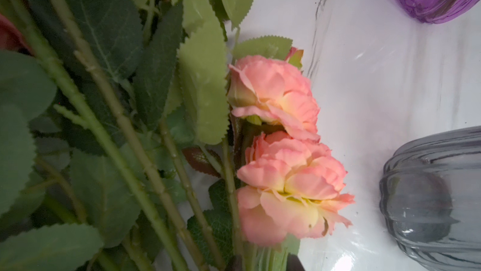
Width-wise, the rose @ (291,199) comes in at 5.5 centimetres.
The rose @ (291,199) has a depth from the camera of 9.5 centimetres.
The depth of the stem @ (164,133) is 9.4 centimetres.
